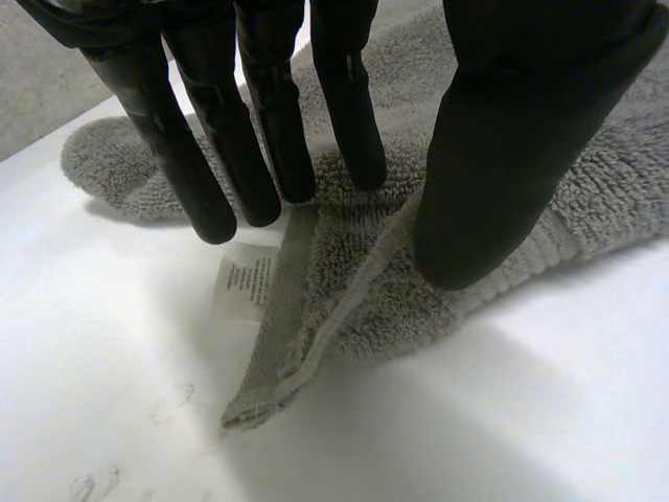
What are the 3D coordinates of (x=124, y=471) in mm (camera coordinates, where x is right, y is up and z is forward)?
(-70, -72, 135)

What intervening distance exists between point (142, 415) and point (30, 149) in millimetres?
540

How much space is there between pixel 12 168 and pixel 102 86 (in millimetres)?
172

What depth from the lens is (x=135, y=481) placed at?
13.1 centimetres

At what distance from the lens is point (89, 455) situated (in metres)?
0.14

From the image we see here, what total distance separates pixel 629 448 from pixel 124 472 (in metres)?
0.16

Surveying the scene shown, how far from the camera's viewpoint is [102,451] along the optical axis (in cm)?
14.2

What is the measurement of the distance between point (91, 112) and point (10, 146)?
0.358ft

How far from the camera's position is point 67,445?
0.15 metres

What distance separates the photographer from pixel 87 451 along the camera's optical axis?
0.474ft

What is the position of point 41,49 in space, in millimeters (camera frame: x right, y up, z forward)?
(-377, 262, 521)

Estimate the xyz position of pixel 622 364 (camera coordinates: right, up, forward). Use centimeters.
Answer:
(9.6, -3.7, 13.6)

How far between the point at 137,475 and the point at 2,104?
1.926 feet

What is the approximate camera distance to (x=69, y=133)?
0.52m

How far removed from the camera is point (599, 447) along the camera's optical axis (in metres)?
0.12

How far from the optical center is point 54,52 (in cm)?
53.1

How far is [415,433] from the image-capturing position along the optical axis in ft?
0.41
